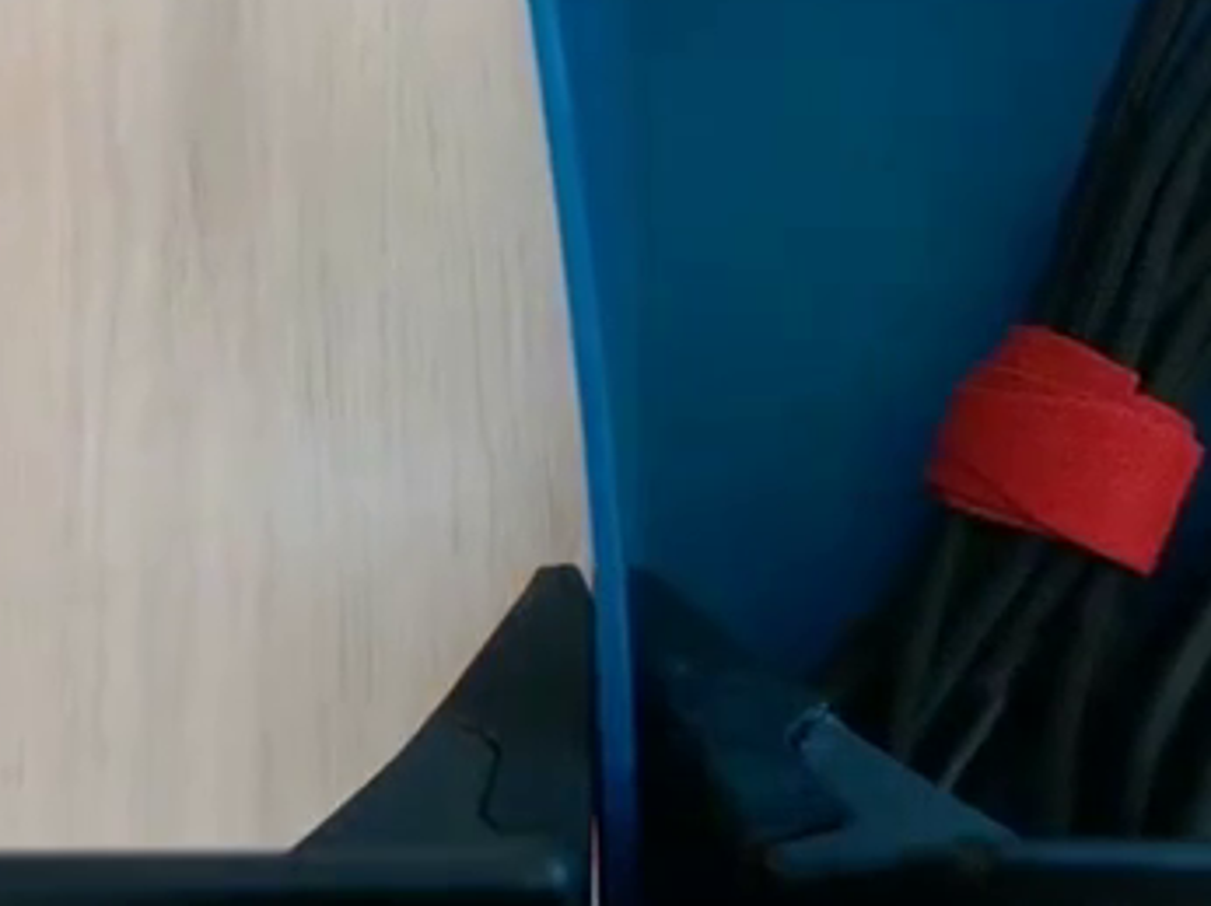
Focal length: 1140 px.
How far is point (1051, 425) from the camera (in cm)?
11.6
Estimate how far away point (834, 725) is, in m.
0.073
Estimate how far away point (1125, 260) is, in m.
0.119
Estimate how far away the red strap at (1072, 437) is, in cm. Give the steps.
Real size ≈ 1.9 cm
Endpoints: (1036, 529), (1105, 357)
Size in the image = √((1105 - 1036)² + (529 - 357)²) = 185 px
Distance = focal length · real size / size in the image = 1140 · 1.9 / 185 = 11.7 cm
